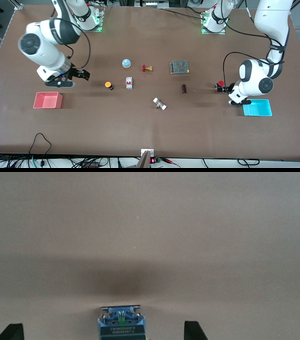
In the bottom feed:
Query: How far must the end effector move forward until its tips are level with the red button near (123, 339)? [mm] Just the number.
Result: 24
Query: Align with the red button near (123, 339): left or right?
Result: right
